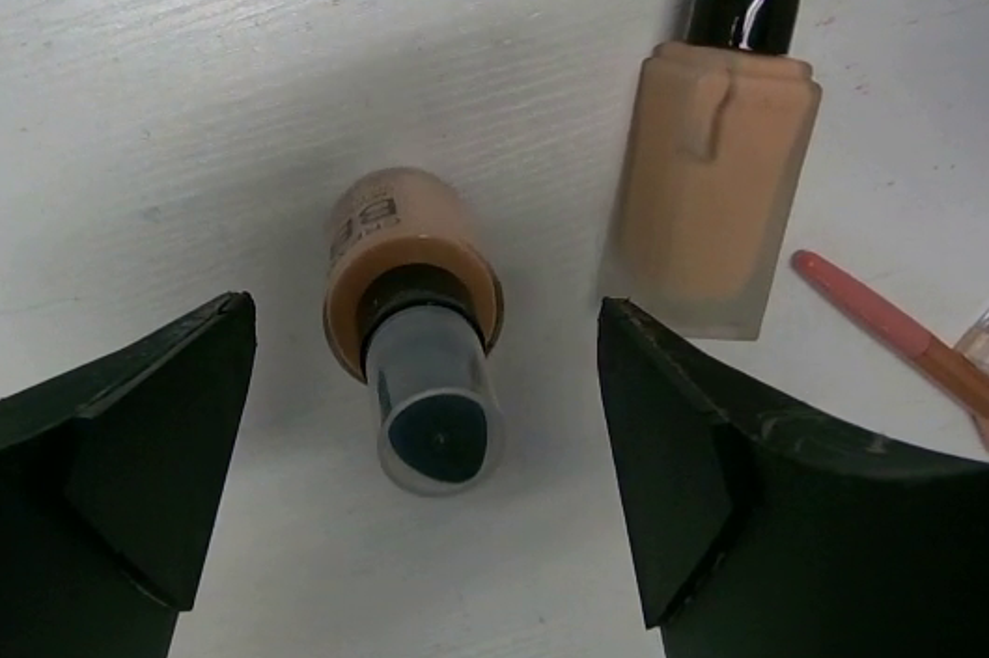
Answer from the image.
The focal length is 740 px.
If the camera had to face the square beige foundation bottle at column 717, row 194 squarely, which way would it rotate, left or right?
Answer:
Right.
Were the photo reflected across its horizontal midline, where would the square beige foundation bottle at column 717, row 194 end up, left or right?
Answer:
Right.
